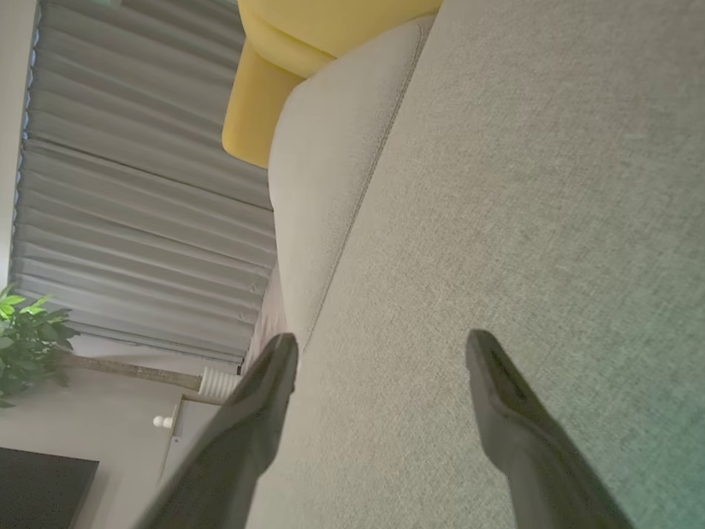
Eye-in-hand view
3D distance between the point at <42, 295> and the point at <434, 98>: 4.35 meters
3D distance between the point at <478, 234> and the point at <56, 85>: 3.96 meters
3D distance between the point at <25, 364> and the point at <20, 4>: 2.42 meters
